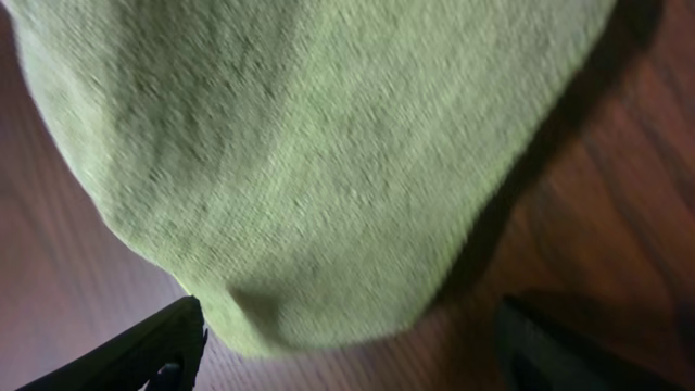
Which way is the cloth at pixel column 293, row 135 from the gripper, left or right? Left
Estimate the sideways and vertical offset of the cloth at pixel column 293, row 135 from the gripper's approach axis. 1.3 centimetres to the left / 4.6 centimetres up
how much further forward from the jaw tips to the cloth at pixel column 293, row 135 2.0 centimetres
